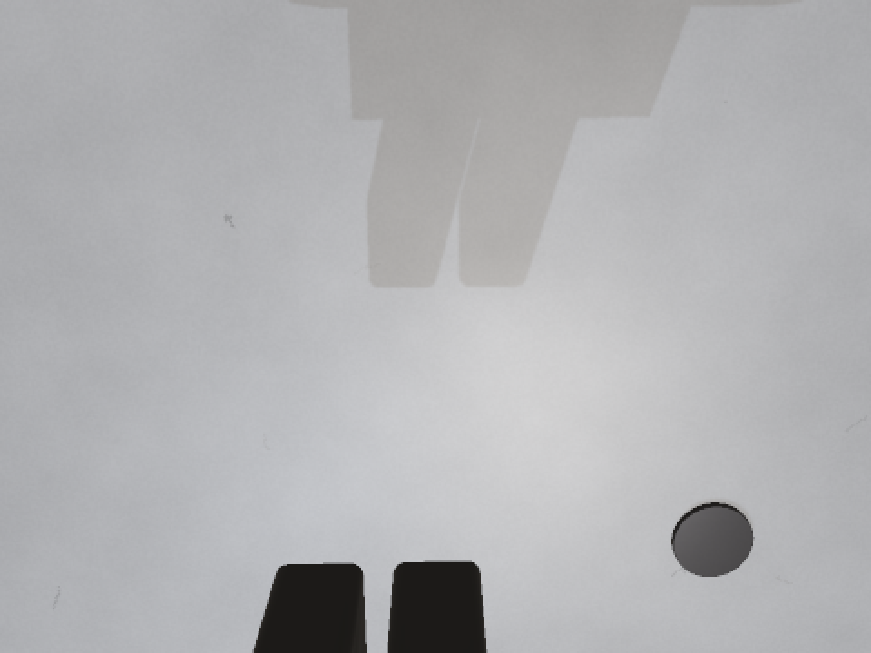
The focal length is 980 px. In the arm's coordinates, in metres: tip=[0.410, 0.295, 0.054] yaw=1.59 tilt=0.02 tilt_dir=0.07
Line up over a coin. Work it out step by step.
Coin: pixel (712, 539)
Going straight down, the gripper lands at: (396, 425)
Offset right in the picture ≈ 0.075 m
Offset up in the picture ≈ -0.030 m
Picture right, in the arm's axes = (cos(yaw), sin(yaw)) = (cos(1.59), sin(1.59)) = (-0.019, 1.000)
Picture up, in the arm's axes = (-sin(yaw), cos(yaw)) = (-1.000, -0.019)
Move = offset right * picture right + offset up * picture up = 0.075 * (-0.019, 1.000) + (-0.030) * (-1.000, -0.019) = (0.029, 0.076) m
Goal = tip + move = (0.410, 0.295) + (0.029, 0.076) = (0.439, 0.371) m
Length of the move = sqrt(0.029^2 + 0.076^2) = 0.081 m
Lined up already (within 0.02 m)? 0.081 >= 0.02, so no
